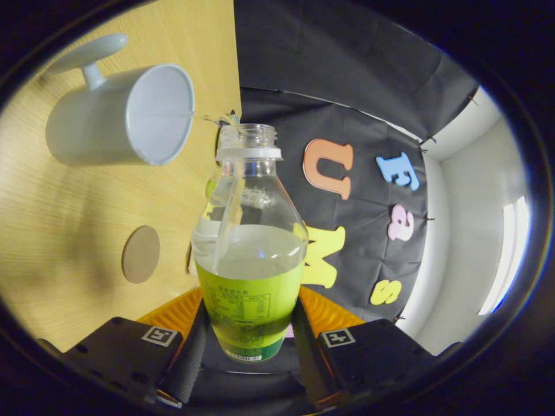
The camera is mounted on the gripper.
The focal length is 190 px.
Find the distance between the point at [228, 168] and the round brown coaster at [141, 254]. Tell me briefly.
roughly 0.276 m
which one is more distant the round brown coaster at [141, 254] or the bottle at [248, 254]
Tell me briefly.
I think the round brown coaster.
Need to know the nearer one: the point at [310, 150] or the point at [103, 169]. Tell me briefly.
The point at [103, 169] is in front.
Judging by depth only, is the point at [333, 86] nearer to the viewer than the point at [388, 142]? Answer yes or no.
yes
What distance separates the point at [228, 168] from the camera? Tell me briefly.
I'd say 0.093 m.
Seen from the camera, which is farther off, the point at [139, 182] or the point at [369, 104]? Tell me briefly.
The point at [369, 104] lies farther out.
